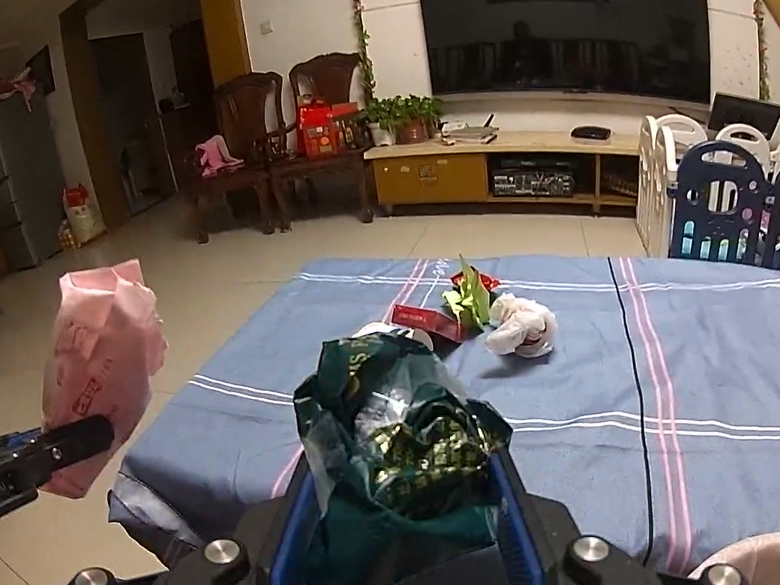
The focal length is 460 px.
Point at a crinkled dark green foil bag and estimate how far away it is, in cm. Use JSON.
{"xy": [397, 442], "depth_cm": 10.7}
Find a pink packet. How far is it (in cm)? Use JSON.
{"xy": [109, 344], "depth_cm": 16.2}
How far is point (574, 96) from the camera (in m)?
2.261
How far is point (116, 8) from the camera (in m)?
3.003
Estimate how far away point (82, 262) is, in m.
3.085
